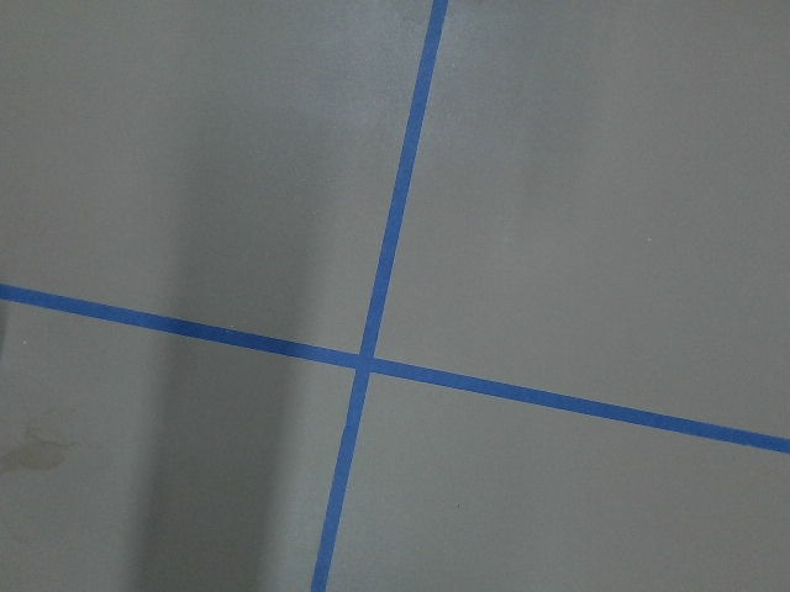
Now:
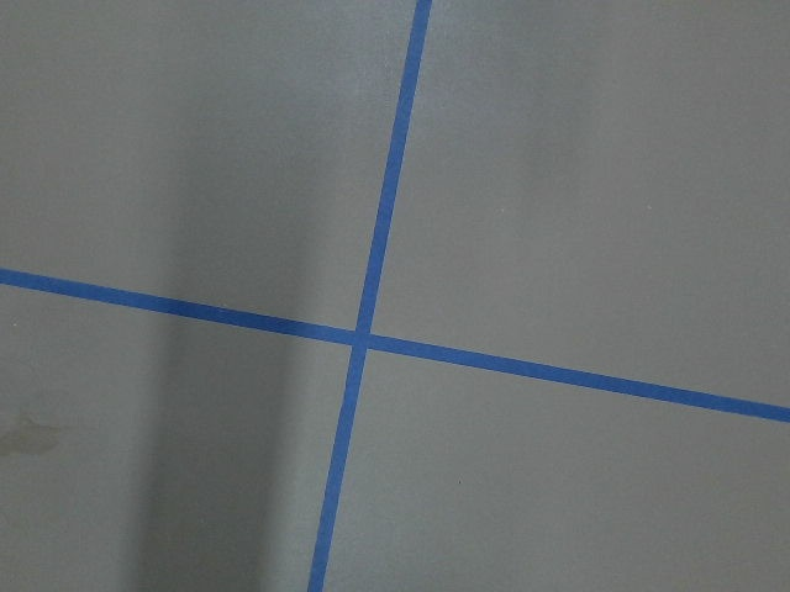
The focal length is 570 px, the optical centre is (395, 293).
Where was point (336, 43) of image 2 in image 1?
[346, 73]
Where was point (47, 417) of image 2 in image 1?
[53, 434]
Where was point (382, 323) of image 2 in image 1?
[385, 348]
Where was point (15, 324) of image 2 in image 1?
[24, 342]
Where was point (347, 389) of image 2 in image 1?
[350, 411]
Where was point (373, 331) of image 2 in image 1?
[376, 355]
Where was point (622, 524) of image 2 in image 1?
[619, 551]
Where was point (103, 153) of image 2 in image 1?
[115, 175]
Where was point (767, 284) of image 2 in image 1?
[764, 316]
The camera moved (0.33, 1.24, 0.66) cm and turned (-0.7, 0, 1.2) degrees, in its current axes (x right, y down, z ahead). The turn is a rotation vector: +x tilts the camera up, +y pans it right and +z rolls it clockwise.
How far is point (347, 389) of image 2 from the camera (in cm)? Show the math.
In image 1: (350, 411)
Lens distortion: small
Corrected for the turn = (350, 411) rotated by (0.7, 0, -1.2) degrees = (353, 405)
Disparity in y = 405 - 389 = 16 px
Pixels from centre = 405 - 293 = 112 px
Depth = (focal length · move down - pixels from centre · move ahead) / disparity = (570 · 1.24 - 112 · 0.66) / 16 = (706.8 - 73.92) / 16 = 632.88 / 16 = 39.6 cm
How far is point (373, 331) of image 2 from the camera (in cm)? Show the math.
In image 1: (376, 355)
Lens distortion: small
Corrected for the turn = (376, 355) rotated by (0.7, 0, -1.2) degrees = (377, 348)
Disparity in y = 348 - 331 = 17 px
Pixels from centre = 348 - 293 = 55 px
Depth = (focal length · move down - pixels from centre · move ahead) / disparity = (570 · 1.24 - 55 · 0.66) / 17 = (706.8 - 36.3) / 17 = 670.5 / 17 = 39.4 cm
